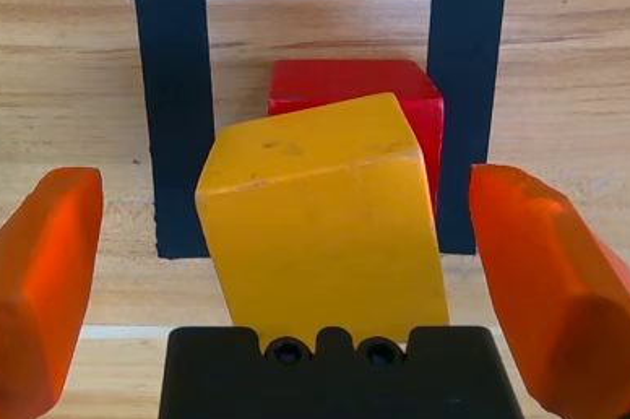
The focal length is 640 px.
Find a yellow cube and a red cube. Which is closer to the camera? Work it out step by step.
Yellow cube: pixel (319, 213), depth ≈ 11.2 cm
Red cube: pixel (330, 82), depth ≈ 16.3 cm
Compare the depths: 11.2 < 16.3
Closer: yellow cube
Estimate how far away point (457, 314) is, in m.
0.21
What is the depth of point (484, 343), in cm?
7.4
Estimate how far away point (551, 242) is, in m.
0.11
